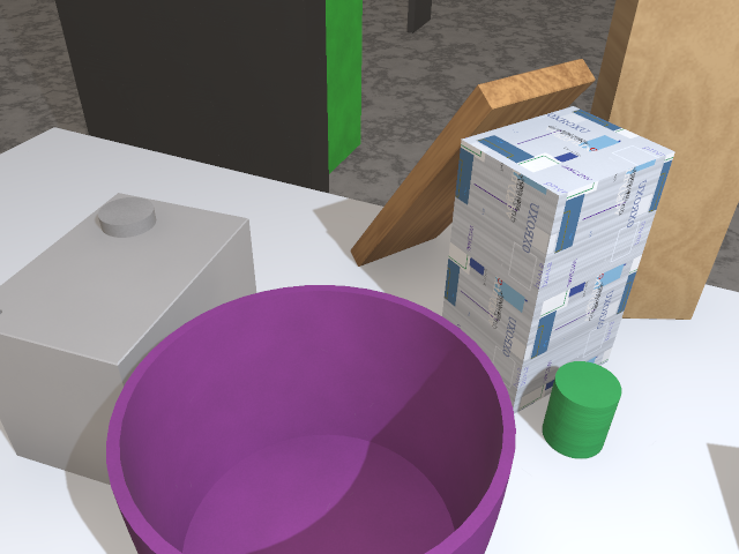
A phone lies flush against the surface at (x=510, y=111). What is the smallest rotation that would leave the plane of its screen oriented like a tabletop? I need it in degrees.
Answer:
55
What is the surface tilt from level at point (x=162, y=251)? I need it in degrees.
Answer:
0
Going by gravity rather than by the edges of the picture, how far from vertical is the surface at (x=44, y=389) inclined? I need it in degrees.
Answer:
0
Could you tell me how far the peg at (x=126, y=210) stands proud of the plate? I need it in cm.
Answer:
0.7
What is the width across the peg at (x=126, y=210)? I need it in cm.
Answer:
2.4
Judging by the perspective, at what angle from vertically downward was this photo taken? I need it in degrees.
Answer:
53
